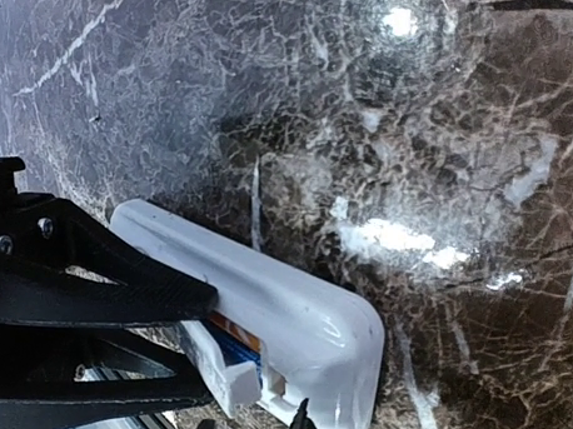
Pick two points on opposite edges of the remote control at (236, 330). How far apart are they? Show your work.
True span ≈ 4.0 cm
Edge pixels: (210, 389), (269, 257)
Span in pixels = √((269 − 210)² + (389 − 257)²) = 145 px
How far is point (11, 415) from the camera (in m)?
0.107
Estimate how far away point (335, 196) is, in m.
0.106
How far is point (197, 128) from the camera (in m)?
0.143
